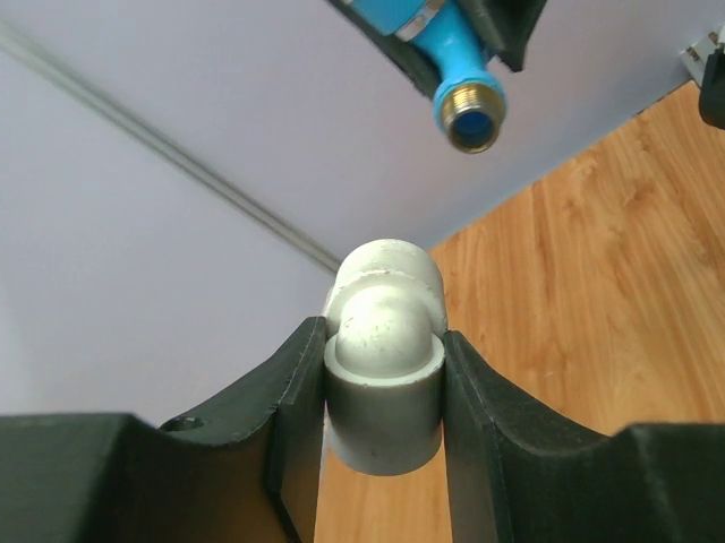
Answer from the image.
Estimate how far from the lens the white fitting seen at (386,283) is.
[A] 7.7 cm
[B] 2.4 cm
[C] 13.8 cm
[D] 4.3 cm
[C] 13.8 cm
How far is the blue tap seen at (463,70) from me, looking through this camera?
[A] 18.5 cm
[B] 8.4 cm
[A] 18.5 cm
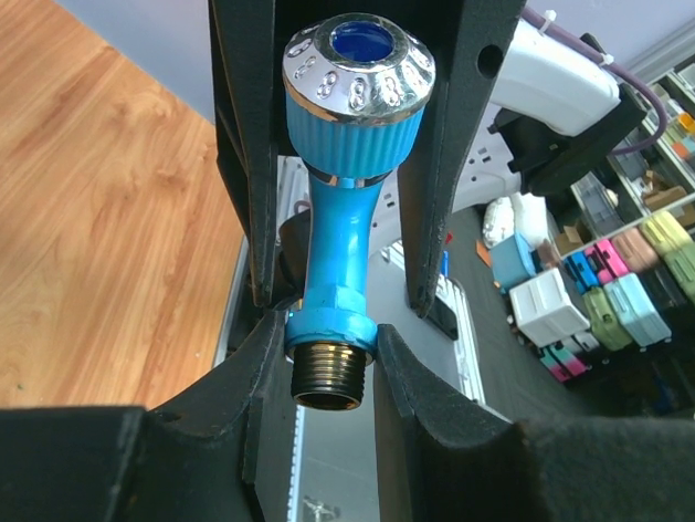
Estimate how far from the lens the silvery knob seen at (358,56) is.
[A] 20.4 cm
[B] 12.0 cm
[B] 12.0 cm
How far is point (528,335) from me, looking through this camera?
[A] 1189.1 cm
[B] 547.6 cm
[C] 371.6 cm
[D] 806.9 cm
[C] 371.6 cm
